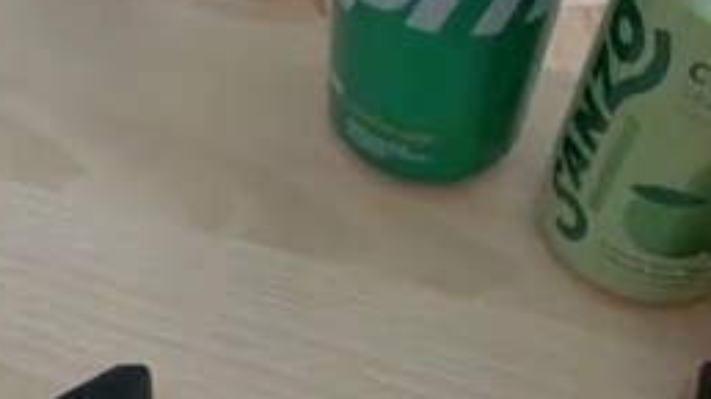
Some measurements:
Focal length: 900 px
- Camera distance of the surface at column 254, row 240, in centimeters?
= 28.6
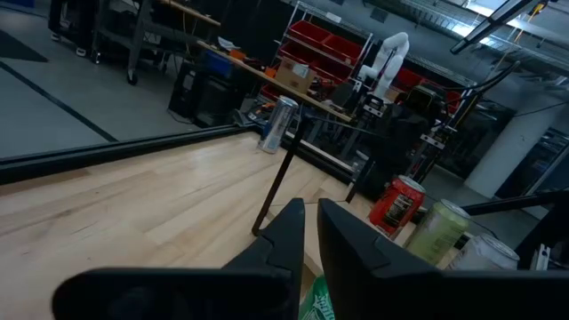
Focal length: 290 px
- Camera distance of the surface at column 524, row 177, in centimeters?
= 423.4
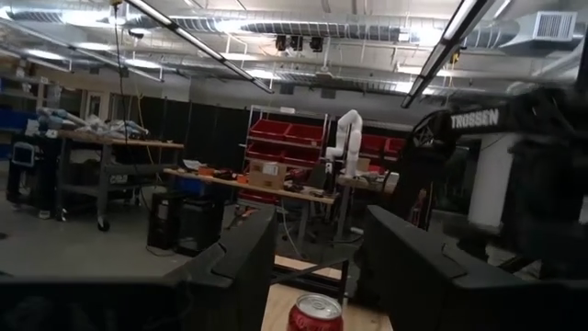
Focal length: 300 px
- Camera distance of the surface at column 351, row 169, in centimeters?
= 274.2
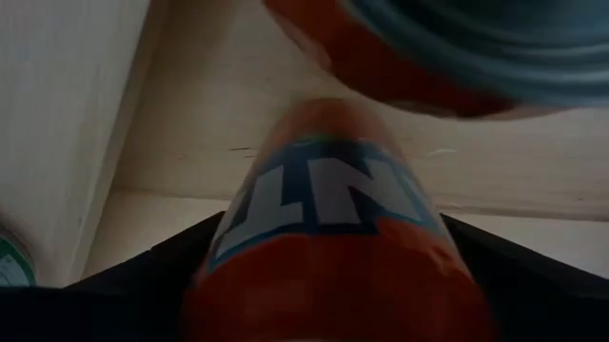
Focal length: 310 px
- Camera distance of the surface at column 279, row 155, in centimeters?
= 9.4
